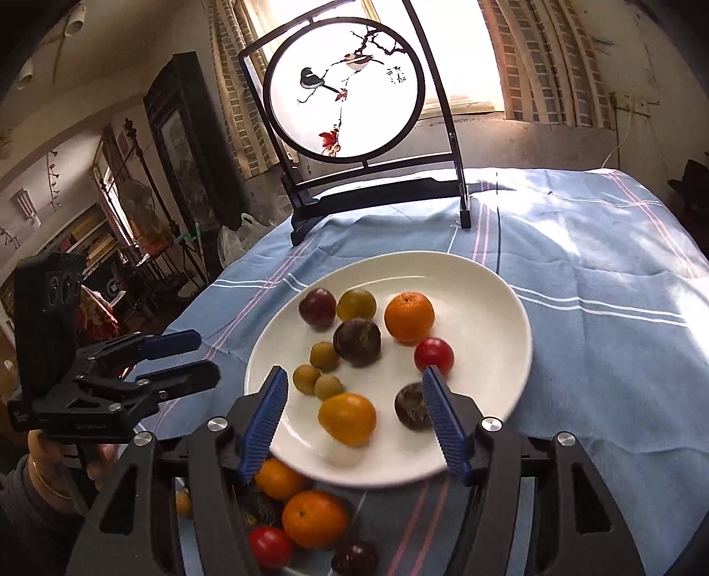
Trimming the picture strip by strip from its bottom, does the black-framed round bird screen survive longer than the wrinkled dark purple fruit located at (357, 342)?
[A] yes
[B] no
[A]
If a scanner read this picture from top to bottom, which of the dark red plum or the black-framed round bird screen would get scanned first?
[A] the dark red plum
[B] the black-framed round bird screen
[B]
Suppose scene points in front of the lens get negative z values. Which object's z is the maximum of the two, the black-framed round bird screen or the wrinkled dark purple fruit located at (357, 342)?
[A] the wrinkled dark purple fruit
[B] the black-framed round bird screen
[A]
